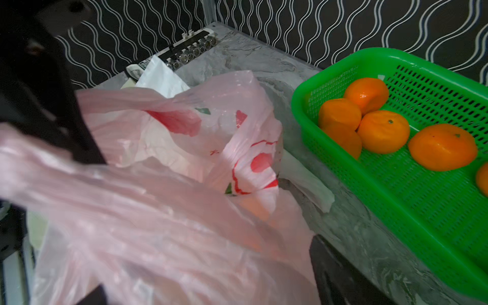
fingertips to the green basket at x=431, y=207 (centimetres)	37
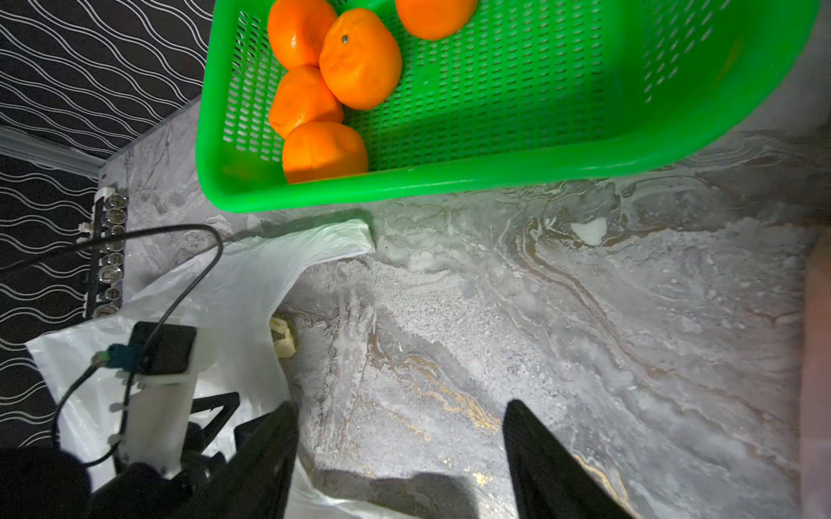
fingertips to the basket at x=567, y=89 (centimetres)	25
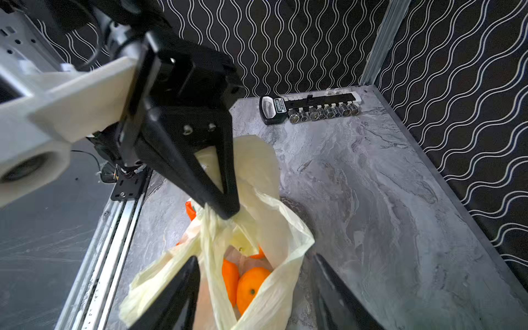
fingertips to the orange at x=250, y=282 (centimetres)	24
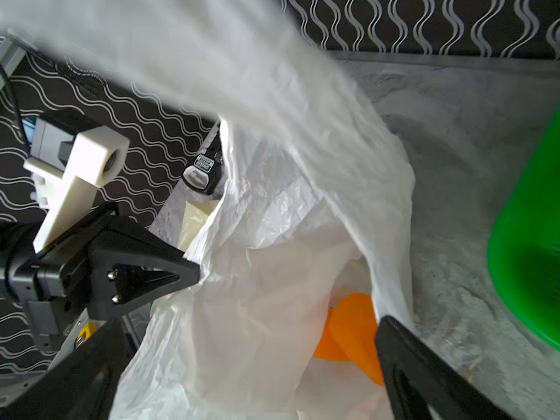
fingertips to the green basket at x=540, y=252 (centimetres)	35
